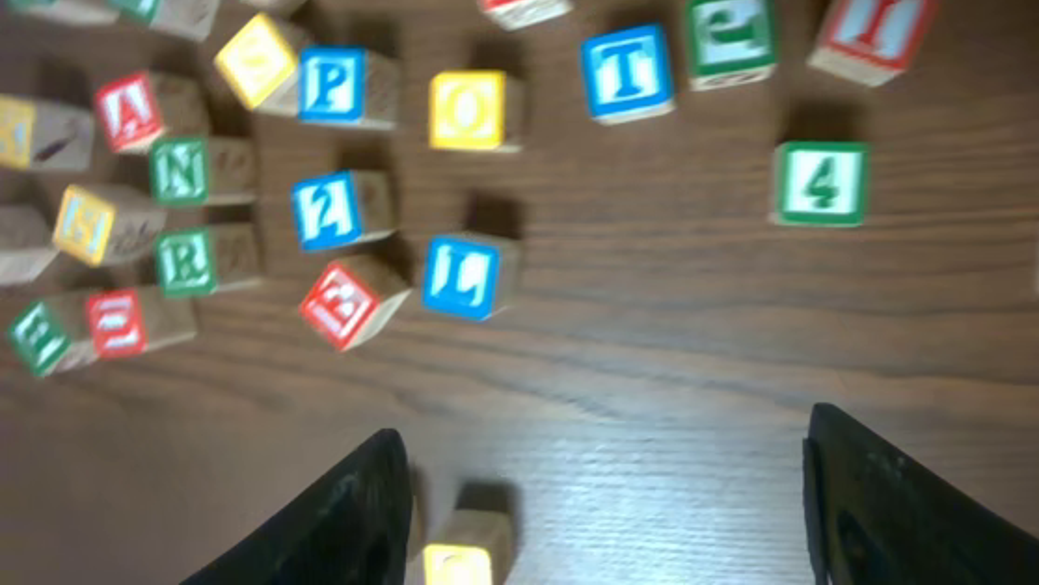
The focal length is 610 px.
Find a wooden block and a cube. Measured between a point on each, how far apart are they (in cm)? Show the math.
Wooden block: at (108, 228), depth ≈ 28.5 cm
Cube: at (822, 168), depth ≈ 22.0 cm
Difference across the image ≈ 31.5 cm
Depth difference = 28.5 − 22.0 = 6.5 cm
Straight-line distance = √(difference across the image² + depth difference²) = √(31.5² + 6.5²) = 32.2 cm
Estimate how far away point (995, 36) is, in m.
0.231
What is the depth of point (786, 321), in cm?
25.7
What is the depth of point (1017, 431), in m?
0.243
